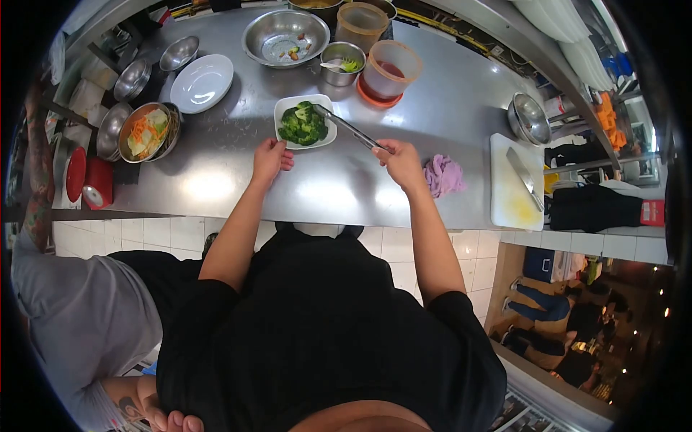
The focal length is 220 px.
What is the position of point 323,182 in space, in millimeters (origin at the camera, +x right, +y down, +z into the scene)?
(-56, -88, 578)

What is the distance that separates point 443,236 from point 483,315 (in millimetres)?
2129

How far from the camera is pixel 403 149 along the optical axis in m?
0.394

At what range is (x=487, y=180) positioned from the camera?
0.663 meters

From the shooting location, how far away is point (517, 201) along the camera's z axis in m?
0.672

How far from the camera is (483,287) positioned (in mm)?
1778

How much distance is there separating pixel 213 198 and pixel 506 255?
2526 mm

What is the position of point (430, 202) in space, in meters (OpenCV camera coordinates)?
(0.159, -0.025, 0.387)

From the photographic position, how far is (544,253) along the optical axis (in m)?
1.749

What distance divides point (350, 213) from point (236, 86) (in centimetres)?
50.7

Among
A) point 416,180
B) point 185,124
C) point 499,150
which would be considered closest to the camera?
point 416,180

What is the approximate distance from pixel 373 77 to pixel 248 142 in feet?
1.250

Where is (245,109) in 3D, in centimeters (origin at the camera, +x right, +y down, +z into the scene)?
(-27.1, -29.3, 51.6)

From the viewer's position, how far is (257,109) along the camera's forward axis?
0.524 m

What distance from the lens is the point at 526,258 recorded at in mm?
2049

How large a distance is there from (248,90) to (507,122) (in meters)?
1.004

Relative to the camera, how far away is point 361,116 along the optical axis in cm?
68.6

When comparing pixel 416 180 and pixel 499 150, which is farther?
pixel 499 150

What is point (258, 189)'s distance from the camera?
1.426 ft

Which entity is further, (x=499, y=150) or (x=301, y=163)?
(x=499, y=150)

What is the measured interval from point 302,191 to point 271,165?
0.414ft

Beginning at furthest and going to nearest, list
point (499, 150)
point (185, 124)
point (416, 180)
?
point (499, 150) > point (185, 124) > point (416, 180)

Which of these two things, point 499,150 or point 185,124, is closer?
point 185,124
